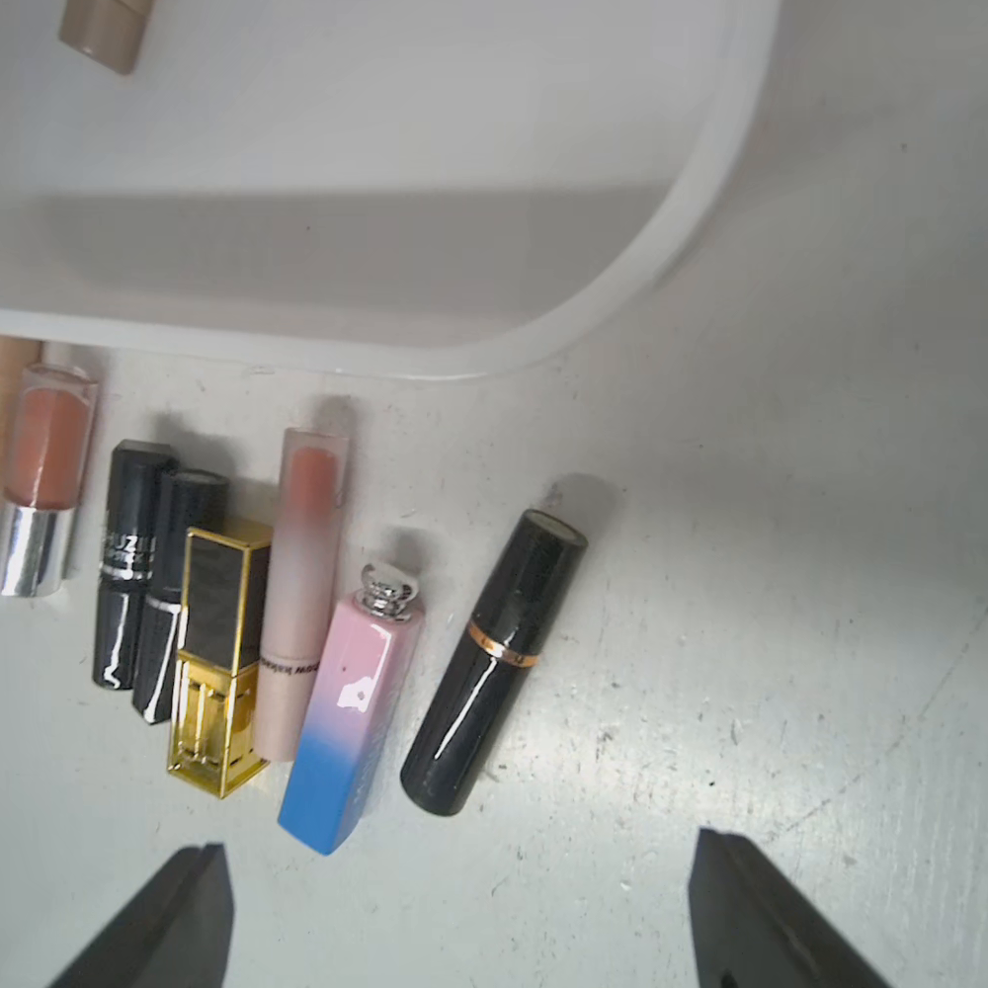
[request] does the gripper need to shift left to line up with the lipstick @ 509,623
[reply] No
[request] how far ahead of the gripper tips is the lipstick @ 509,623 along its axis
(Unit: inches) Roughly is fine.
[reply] Estimated 3 inches.
